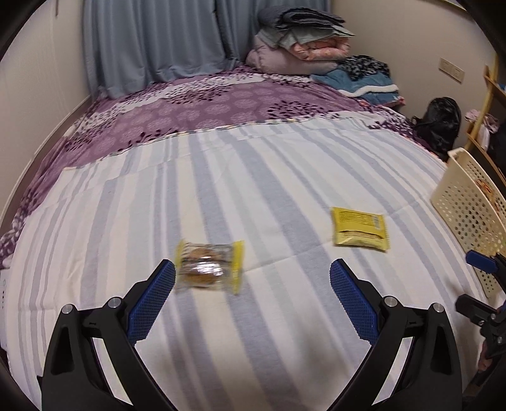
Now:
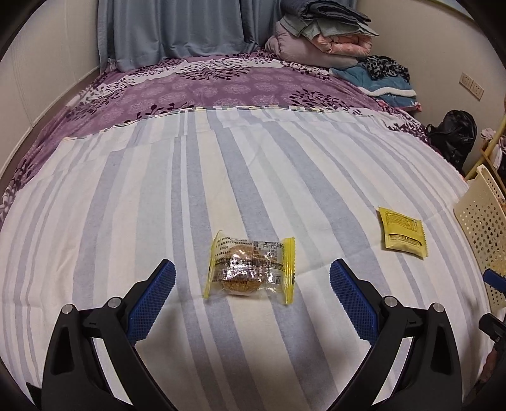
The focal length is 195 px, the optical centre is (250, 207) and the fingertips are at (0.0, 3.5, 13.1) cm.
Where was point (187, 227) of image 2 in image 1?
[164, 238]
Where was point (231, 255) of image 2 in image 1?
[190, 255]
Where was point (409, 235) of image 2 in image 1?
[365, 230]
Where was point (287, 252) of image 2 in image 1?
[236, 252]
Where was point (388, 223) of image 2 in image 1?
[341, 221]
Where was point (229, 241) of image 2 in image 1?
[190, 245]
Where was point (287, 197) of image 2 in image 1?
[245, 207]
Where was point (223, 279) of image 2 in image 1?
[184, 273]
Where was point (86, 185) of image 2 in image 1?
[87, 210]
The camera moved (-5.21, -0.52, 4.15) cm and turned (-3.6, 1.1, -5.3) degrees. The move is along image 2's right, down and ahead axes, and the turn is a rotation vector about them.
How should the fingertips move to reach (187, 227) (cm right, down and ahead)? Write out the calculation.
Match in image 1: (164, 238)
Lens distortion: too large to triangulate
Estimated depth ≈ 18.0 cm
Right of the camera ≈ -6.1 cm
Down from the camera ≈ 1.9 cm
From the fingertips = (right, down, depth) − fingertips = (-6.1, 1.9, 18.0) − (0.0, 3.5, 13.1) = (-6.1, -1.6, 4.9) cm
Between the fingers? no
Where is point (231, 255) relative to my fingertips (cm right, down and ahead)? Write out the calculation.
Match in image 1: (190, 255)
Lens distortion: too large to triangulate
Estimated depth ≈ 13.7 cm
Right of the camera = (x − centre x) × depth ÷ focal length = (231 − 250) × 13.7 ÷ 195 = -1.3 cm
Down from the camera = (y − centre y) × depth ÷ focal length = (255 − 207) × 13.7 ÷ 195 = 3.4 cm
From the fingertips = (right, down, depth) − fingertips = (-1.3, 3.4, 13.7) − (0.0, 3.5, 13.1) = (-1.3, -0.1, 0.6) cm
Between the fingers? maybe
